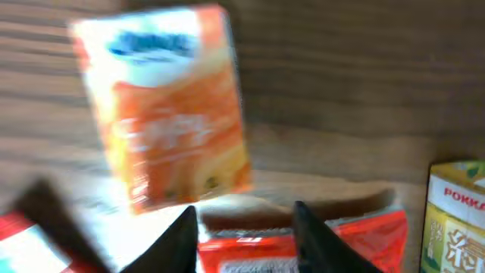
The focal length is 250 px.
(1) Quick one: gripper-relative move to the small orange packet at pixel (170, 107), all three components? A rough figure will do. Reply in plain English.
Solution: Travel 3 centimeters to the left, 4 centimeters up and 2 centimeters forward.
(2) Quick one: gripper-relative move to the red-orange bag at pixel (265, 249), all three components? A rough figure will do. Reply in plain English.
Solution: Travel 1 centimeter to the right, 3 centimeters down and 1 centimeter forward.
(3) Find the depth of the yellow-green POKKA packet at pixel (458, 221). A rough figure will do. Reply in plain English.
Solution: The camera is 13 centimeters from the yellow-green POKKA packet at pixel (458, 221).
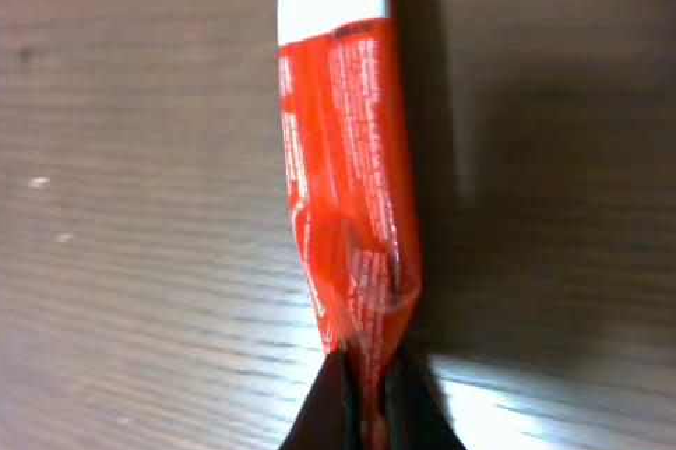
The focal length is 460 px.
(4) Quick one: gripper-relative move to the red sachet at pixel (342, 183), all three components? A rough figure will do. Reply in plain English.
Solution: Travel 0 centimeters to the left, 4 centimeters up and 1 centimeter forward.
